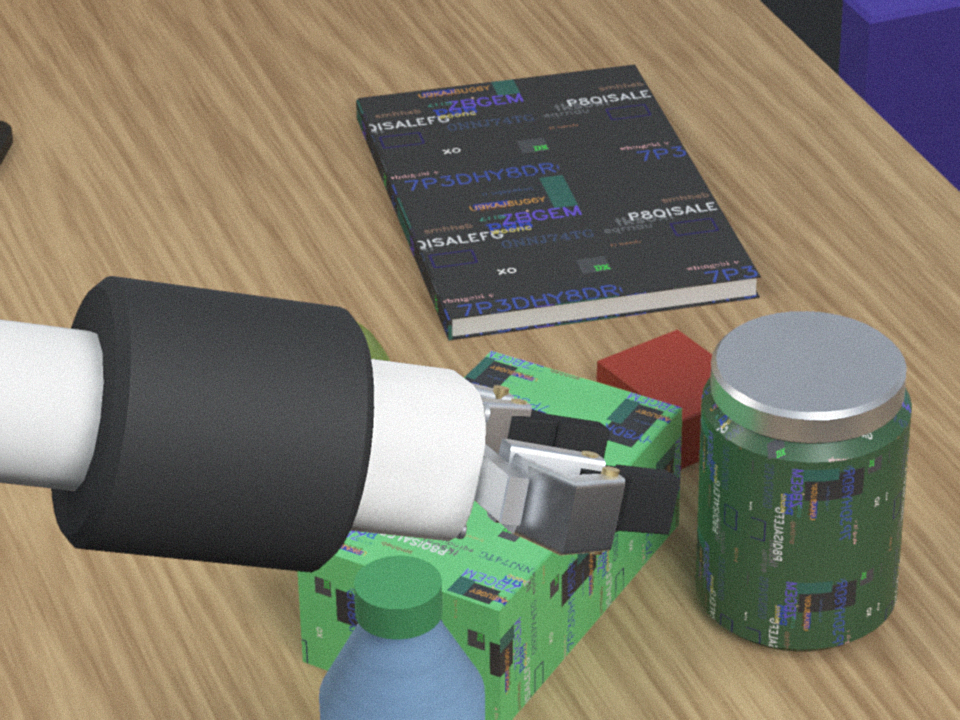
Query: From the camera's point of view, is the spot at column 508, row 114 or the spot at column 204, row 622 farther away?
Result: spot at column 508, row 114
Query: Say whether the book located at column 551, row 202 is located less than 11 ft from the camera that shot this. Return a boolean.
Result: true
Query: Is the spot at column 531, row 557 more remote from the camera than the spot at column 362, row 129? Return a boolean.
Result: false
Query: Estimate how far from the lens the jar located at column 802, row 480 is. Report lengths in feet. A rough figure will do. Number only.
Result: 4
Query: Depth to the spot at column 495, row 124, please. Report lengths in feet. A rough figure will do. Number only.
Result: 5
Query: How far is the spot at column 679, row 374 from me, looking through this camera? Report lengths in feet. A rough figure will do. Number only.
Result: 4
